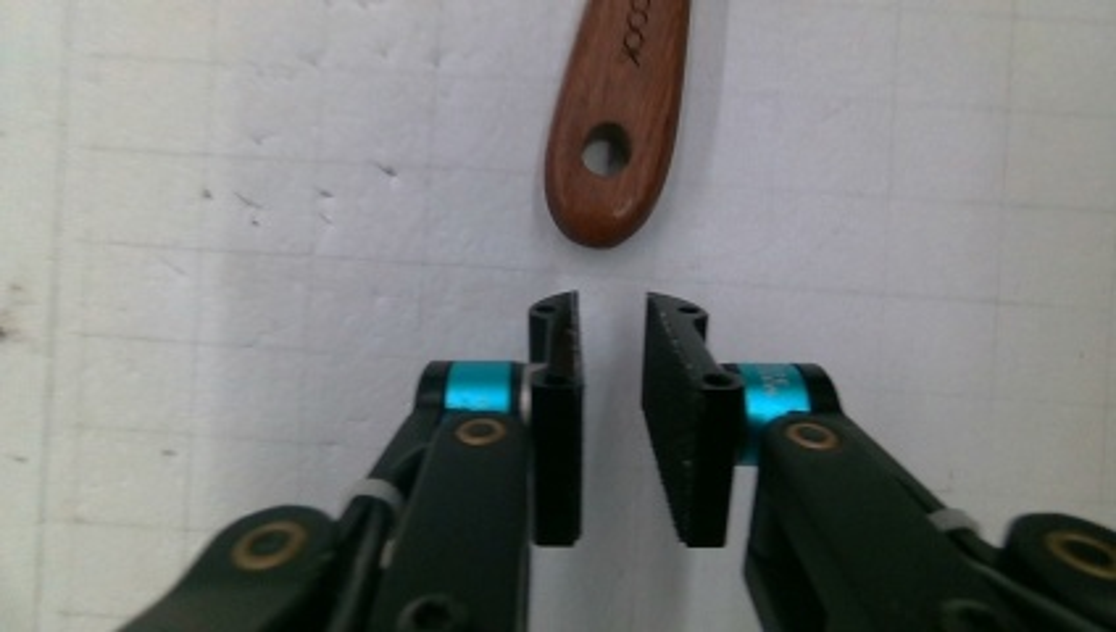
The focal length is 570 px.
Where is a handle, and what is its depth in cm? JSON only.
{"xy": [609, 148], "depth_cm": 11.7}
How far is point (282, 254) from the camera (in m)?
0.119
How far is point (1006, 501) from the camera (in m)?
0.117
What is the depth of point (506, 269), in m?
0.118
